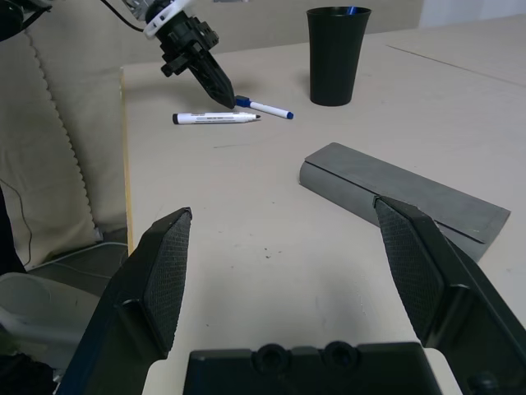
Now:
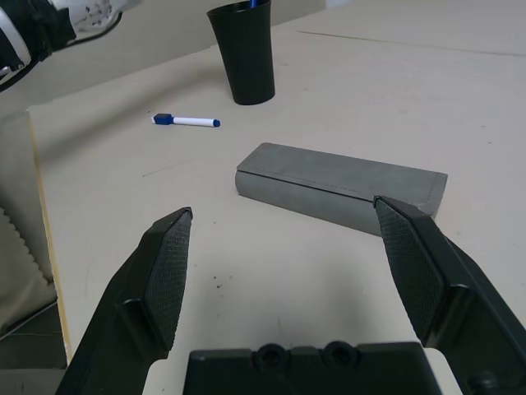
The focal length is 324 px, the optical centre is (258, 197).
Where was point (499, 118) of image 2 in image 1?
out of view
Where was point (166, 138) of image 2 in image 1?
[241, 119]
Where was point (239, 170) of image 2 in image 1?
[307, 162]
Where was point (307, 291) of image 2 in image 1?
[347, 282]
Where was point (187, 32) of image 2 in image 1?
[275, 25]
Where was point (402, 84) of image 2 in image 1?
[482, 118]
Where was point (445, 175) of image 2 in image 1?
[508, 212]
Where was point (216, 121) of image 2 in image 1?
[290, 113]
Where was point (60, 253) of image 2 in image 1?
[134, 195]
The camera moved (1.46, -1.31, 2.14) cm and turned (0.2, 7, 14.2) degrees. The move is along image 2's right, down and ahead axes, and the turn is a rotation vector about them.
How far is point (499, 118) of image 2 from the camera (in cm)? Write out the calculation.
Match in image 1: out of view, so can't triangulate
Depth by eye ≈ 31.3 cm
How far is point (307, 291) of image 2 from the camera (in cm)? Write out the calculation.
Match in image 1: (347, 282)
Lens distortion: small
With the camera's turn undone = (347, 282) rotated by (-0.2, -7, -14.2) degrees = (324, 262)
Disparity in y = 262 - 291 = -29 px
Pixels from centre = 262 - 197 = 65 px
Depth = (focal length · move down - pixels from centre · move ahead) / disparity = (324 · (-1.31) - 65 · 2.14) / (-29) = (-424.44 - 139.1) / (-29) = -563.54 / (-29) = 19.4 cm
